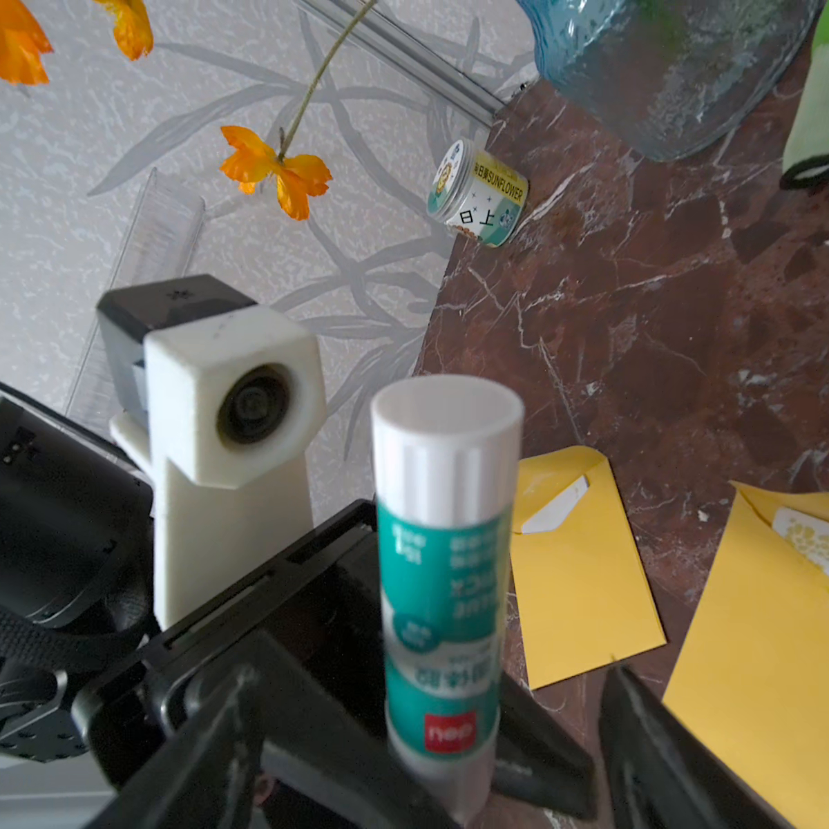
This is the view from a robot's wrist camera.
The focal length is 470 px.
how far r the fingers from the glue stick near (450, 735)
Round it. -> Around 1 cm
